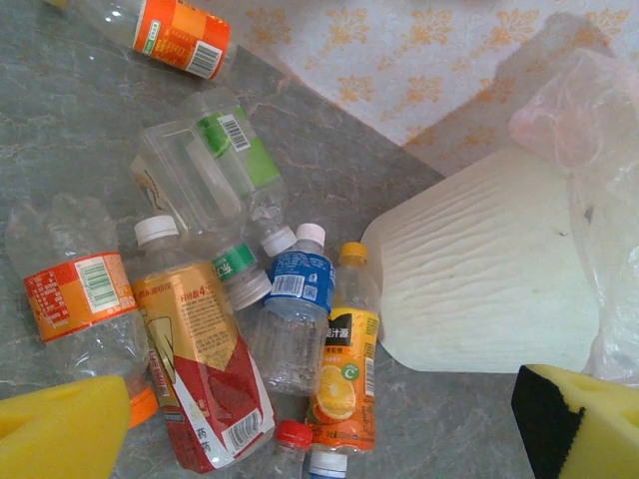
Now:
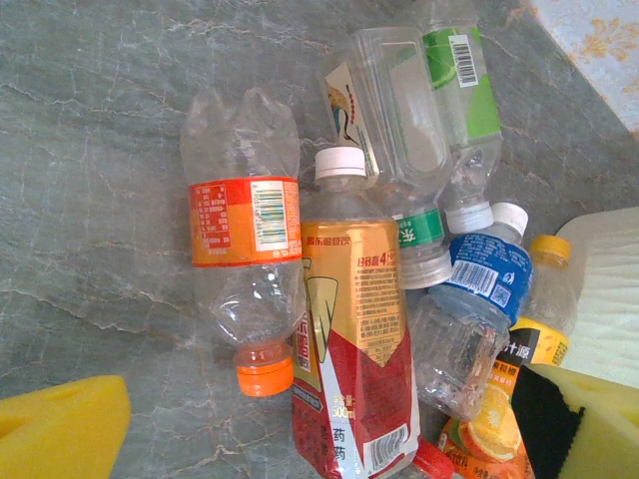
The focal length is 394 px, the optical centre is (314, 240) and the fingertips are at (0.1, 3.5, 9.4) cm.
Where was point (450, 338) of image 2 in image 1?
[281, 335]
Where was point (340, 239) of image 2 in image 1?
[164, 285]
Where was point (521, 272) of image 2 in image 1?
[322, 271]
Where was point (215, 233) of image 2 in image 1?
[54, 309]
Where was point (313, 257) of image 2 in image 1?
[147, 306]
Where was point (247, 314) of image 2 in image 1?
[99, 365]
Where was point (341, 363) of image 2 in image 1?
[189, 378]
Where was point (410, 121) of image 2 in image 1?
[211, 182]
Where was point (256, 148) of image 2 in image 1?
[73, 237]
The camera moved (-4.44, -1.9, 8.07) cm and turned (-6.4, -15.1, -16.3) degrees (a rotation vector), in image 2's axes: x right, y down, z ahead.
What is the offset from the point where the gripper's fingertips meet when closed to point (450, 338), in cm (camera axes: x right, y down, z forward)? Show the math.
Same point in image 1: (281, 335)
Lens distortion: small
With the camera's turn undone = (281, 335) rotated by (6.4, 15.1, 16.3) degrees = (365, 292)
Disparity in x = 365 - 450 = -85 px
Pixels from centre = 365 - 314 = 51 px
Depth = (focal length × move right - pixels from centre × move ahead) / disparity = (394 × (-4.44) - 51 × 8.07) / (-85) = (-1749.36 - 411.57) / (-85) = -2160.93 / (-85) = 25.4 cm
Right of the camera = (x - centre x) × depth / focal length = (450 - 314) × 25.4 / 394 = 8.8 cm
Down from the camera = (y - centre y) × depth / focal length = (338 - 240) × 25.4 / 394 = 6.3 cm
Offset = (right, down, depth) - fingertips = (8.8, 6.3, 25.4) - (0.1, 3.5, 9.4) = (8.7, 2.8, 16.0) cm
Between the fingers? no
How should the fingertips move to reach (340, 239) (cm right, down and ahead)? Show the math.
Same point in image 1: (164, 285)
Lens distortion: small
With the camera's turn undone = (164, 285) rotated by (6.4, 15.1, 16.3) degrees = (273, 213)
Disparity in x = 273 - 340 = -67 px
Pixels from centre = 273 - 314 = -41 px
Depth = (focal length × move right - pixels from centre × move ahead) / disparity = (394 × (-4.44) - (-41) × 8.07) / (-67) = (-1749.36 - (-330.87)) / (-67) = -1418.49 / (-67) = 21.2 cm
Right of the camera = (x - centre x) × depth / focal length = (340 - 314) × 21.2 / 394 = 1.4 cm
Down from the camera = (y - centre y) × depth / focal length = (239 - 240) × 21.2 / 394 = -0.1 cm
Offset = (right, down, depth) - fingertips = (1.4, -0.1, 21.2) - (0.1, 3.5, 9.4) = (1.3, -3.6, 11.8) cm
Between the fingers? no
